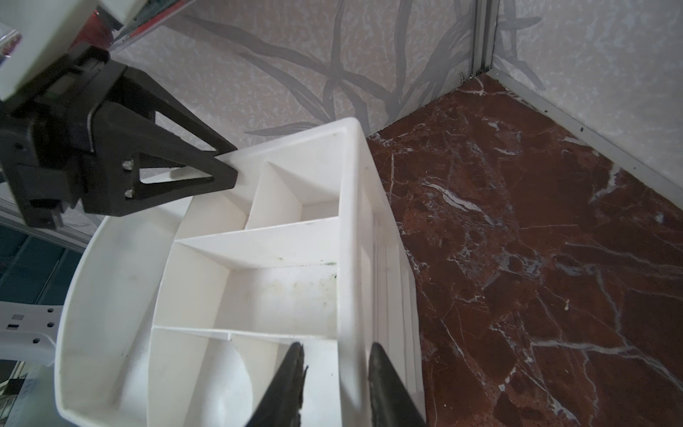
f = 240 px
TCP approach distance the white plastic organiser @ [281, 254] (meters):
0.073
the white plastic organiser left/right of gripper:
left
